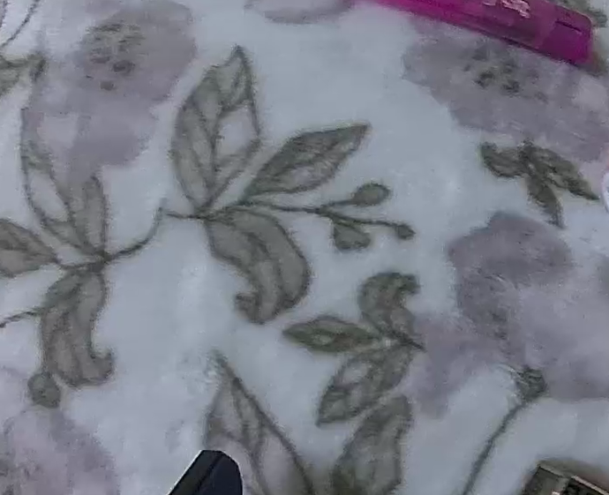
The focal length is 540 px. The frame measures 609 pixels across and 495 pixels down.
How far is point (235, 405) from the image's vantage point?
13.7 cm

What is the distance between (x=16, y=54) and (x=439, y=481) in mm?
202

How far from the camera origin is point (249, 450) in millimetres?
134

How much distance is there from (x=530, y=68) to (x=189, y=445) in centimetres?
15.3

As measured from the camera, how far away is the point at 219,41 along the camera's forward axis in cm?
16.8

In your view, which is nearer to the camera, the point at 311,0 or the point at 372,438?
the point at 372,438

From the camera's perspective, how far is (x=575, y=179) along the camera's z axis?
0.15 meters

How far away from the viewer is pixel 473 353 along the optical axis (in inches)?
5.38

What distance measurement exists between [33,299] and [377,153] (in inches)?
4.36

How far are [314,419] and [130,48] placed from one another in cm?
13.2

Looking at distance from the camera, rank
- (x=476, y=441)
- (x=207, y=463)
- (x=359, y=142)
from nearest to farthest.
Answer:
(x=207, y=463)
(x=476, y=441)
(x=359, y=142)

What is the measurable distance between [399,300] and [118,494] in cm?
9.5

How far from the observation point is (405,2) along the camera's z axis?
0.16 meters

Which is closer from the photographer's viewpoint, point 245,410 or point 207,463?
point 207,463

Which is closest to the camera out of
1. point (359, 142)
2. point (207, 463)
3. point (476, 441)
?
point (207, 463)

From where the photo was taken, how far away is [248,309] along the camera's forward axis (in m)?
0.14

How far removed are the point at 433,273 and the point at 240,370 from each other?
0.06 m

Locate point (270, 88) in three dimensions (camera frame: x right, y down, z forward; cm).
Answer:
(-1.2, -4.8, 16.1)

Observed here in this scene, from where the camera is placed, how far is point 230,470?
11.1cm

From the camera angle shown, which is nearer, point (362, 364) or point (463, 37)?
point (362, 364)

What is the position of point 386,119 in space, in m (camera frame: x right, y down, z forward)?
(0.023, -0.038, 0.156)

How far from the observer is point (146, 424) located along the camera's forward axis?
0.14m

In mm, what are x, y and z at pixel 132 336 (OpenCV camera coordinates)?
(-48, 23, 144)
